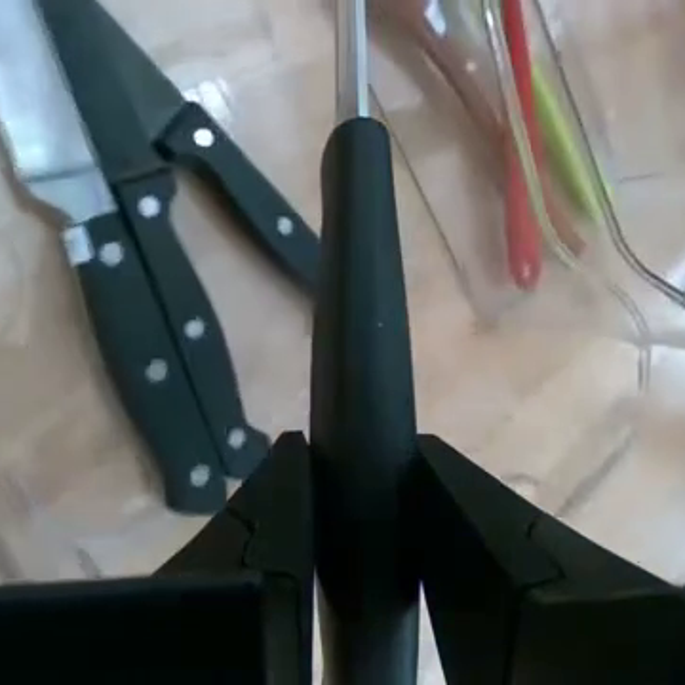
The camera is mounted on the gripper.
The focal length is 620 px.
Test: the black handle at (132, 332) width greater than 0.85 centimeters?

Yes.

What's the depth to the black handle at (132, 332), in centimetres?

Maybe 18.1 centimeters.

